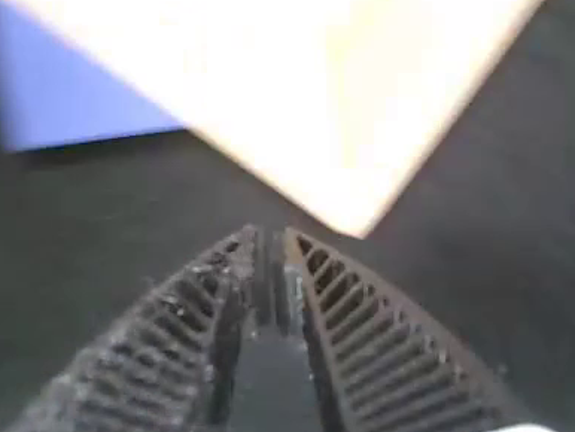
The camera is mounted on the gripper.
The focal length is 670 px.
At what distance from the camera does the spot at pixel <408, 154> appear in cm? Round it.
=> 20 cm
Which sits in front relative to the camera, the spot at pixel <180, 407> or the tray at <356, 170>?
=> the spot at pixel <180, 407>
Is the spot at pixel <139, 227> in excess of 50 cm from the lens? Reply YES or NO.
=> NO
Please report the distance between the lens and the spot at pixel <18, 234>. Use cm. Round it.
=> 20 cm
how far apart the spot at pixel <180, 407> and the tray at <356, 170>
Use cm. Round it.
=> 12 cm
